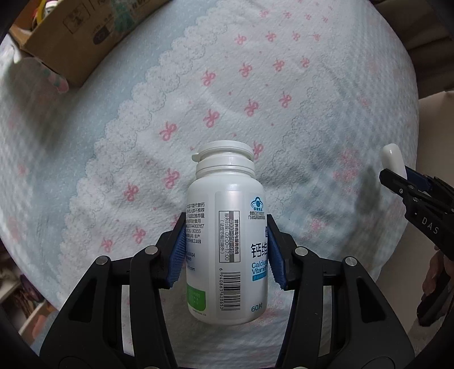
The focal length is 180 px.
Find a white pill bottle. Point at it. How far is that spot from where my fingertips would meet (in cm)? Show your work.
Where the fingertips would meet: at (226, 219), depth ≈ 13.1 cm
White pill bottle: at (226, 209), depth ≈ 8.6 cm
Forward = object depth - fingertip depth = 8.6 - 13.1 = -4.5 cm
Right of the fingertips ≈ 0.0 cm
Down from the fingertips ≈ -1.7 cm
Distance = sqrt(forward^2 + right^2 + down^2) = sqrt((-4.5)^2 + 0.0^2 + (-1.7)^2) = 4.8 cm
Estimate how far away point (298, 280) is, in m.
0.062
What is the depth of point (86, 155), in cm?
12.2
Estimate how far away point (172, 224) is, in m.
0.138
